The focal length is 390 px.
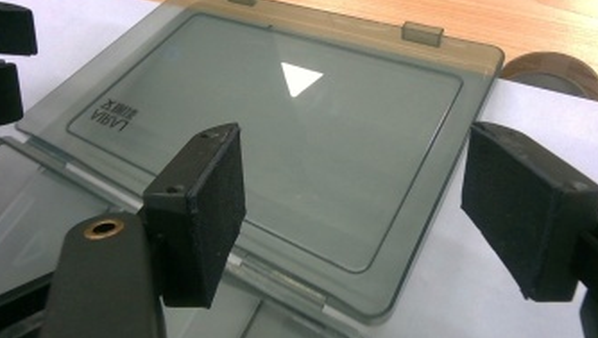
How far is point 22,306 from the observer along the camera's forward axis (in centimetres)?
6.6

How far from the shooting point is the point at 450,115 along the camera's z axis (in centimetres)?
17.2

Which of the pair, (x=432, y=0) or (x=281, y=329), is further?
(x=432, y=0)

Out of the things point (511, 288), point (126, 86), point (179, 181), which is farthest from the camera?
point (126, 86)

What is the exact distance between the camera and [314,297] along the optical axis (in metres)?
0.123

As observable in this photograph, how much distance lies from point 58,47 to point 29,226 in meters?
0.167

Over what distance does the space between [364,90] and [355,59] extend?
2.1cm

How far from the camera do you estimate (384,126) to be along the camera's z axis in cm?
17.9

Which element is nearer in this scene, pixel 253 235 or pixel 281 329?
pixel 281 329

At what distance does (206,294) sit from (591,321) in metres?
0.070

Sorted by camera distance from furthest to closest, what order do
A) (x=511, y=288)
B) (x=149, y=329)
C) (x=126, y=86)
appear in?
(x=126, y=86) > (x=511, y=288) > (x=149, y=329)

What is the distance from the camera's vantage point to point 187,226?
0.241ft

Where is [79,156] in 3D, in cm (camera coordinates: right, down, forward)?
(-10.4, -0.6, 19.2)

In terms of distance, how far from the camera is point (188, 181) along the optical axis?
0.076 m

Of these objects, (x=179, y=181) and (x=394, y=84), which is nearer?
(x=179, y=181)

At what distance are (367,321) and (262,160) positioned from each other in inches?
3.45

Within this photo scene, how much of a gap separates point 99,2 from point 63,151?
0.159 metres

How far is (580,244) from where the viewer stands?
0.224 ft

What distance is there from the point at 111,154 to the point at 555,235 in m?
0.185

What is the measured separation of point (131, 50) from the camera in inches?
9.97

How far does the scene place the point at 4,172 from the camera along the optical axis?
0.656 feet

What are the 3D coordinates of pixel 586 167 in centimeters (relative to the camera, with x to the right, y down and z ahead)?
(11.4, -0.1, 14.5)

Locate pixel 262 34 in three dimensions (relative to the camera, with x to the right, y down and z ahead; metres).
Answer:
(-0.021, -0.079, 0.230)
